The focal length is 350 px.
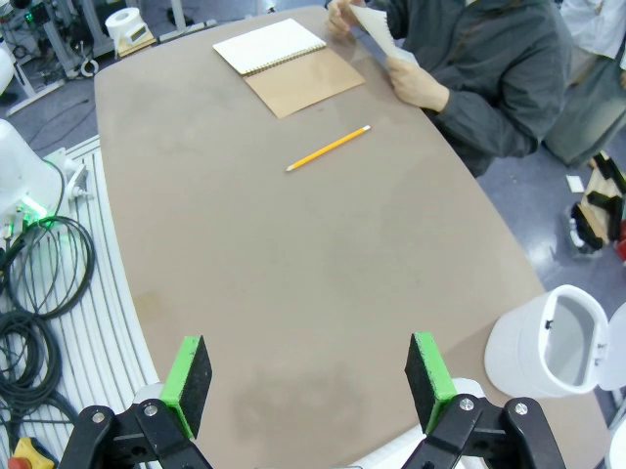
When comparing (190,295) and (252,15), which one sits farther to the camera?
(252,15)

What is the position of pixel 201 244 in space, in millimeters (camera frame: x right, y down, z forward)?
(-164, 0, 504)

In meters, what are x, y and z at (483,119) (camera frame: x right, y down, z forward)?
(0.338, -0.247, 0.616)

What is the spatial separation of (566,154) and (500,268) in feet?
5.967

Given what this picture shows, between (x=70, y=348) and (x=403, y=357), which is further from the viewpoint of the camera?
(x=70, y=348)

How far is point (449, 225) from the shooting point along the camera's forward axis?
544 mm

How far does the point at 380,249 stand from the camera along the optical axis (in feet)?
1.703

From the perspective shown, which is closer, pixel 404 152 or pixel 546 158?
pixel 404 152

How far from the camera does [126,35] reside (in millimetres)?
1454

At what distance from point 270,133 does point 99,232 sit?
41.6cm

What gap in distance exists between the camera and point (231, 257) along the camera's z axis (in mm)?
500

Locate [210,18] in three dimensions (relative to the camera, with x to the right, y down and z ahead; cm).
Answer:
(-73.9, -164.1, 212.7)

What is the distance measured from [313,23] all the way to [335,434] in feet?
2.784

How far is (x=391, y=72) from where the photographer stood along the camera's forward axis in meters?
0.620

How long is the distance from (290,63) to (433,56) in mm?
308

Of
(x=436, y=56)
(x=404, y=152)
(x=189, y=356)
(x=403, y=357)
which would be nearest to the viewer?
(x=189, y=356)

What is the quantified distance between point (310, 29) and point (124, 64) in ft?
1.454

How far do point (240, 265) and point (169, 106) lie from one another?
36.1 centimetres

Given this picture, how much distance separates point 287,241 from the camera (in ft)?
1.688

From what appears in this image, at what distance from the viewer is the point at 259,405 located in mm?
422

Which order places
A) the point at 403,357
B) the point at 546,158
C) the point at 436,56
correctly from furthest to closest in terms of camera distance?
the point at 546,158
the point at 436,56
the point at 403,357

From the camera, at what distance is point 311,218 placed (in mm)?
533

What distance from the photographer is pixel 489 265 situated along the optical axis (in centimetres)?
52.1
